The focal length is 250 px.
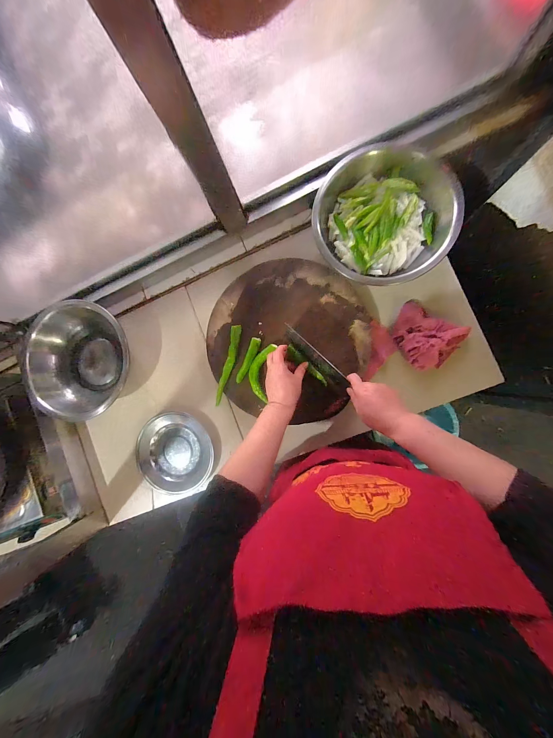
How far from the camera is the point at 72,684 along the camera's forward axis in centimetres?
56.0

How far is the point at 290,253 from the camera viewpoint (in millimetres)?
624

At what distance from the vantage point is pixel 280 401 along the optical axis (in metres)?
0.484

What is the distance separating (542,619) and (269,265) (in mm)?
615

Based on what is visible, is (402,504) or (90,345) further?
(90,345)

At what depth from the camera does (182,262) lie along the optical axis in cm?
64.9

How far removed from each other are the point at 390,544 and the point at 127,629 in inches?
33.82

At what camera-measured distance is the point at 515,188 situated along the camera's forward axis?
1.514ft

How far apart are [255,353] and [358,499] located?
1.248 feet

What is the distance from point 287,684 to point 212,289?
666 mm

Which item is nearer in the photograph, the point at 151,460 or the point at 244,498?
the point at 244,498

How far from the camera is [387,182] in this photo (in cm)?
54.7

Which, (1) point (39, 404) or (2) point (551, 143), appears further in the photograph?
(1) point (39, 404)

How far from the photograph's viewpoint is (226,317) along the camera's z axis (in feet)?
1.940

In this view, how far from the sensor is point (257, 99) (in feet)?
6.189

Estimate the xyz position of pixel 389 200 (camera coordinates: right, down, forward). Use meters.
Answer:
(0.241, -0.358, 0.533)

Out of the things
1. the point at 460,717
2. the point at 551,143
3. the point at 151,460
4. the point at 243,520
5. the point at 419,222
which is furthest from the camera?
the point at 151,460

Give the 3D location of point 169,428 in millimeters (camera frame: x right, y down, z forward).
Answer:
(-276, 153, 646)

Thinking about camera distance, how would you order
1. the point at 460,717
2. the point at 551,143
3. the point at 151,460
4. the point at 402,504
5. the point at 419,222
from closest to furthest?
the point at 460,717, the point at 402,504, the point at 551,143, the point at 419,222, the point at 151,460

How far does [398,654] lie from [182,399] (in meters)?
0.591

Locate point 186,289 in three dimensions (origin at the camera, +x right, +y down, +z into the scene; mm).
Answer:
(-231, -202, 642)

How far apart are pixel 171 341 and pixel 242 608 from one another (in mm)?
603

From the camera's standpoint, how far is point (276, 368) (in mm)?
502
